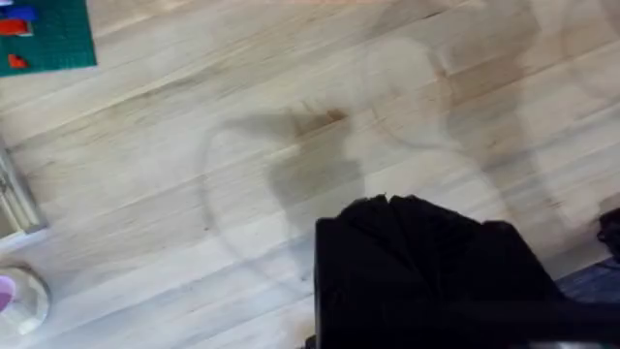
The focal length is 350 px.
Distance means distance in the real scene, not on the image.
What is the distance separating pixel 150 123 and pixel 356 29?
323mm

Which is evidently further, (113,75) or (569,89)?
(569,89)

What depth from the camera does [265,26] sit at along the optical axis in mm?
501

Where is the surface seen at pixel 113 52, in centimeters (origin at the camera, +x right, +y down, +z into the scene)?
(-26.9, -17.4, 49.1)

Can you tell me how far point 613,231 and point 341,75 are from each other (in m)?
0.469

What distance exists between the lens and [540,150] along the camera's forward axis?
53.7cm

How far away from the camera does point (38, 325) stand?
50.5 centimetres

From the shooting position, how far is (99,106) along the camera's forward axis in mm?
495

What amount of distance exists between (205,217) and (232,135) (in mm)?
127

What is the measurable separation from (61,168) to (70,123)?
0.064 metres

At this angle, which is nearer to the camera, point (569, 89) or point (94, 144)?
point (94, 144)

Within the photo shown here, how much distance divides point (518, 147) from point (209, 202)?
47.0 cm

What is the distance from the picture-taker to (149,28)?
49.2 cm

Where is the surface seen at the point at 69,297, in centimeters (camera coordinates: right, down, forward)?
(-34.6, 17.3, 51.3)

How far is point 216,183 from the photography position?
1.682 ft

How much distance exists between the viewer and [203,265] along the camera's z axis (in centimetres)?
52.0

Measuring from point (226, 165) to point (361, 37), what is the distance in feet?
0.885

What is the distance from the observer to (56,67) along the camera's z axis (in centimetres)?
48.6

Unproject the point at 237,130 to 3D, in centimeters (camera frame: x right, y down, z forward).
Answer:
(-10.0, -6.9, 50.9)

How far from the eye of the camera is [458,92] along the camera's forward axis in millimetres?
524
